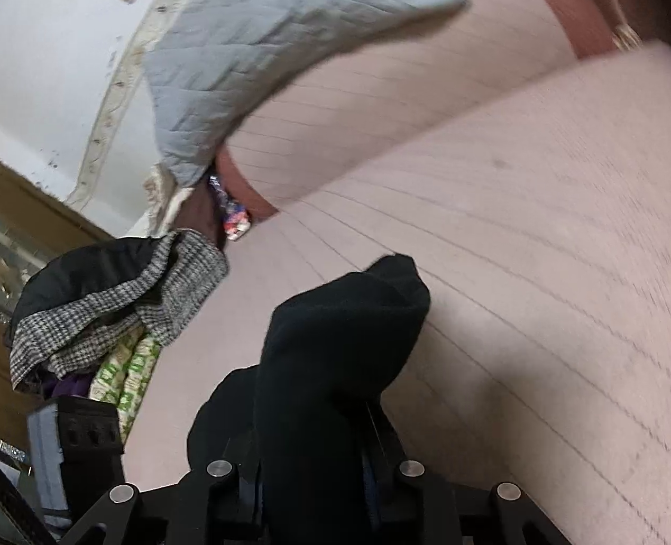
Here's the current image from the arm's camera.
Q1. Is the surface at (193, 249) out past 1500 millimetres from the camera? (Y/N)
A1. N

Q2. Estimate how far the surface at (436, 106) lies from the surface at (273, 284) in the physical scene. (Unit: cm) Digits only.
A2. 36.4

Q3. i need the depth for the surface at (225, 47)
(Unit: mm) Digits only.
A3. 435

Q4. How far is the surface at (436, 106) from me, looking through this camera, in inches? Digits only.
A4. 16.8

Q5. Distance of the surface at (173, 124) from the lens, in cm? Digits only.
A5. 57.3

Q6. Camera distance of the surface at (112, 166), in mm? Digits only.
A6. 1026

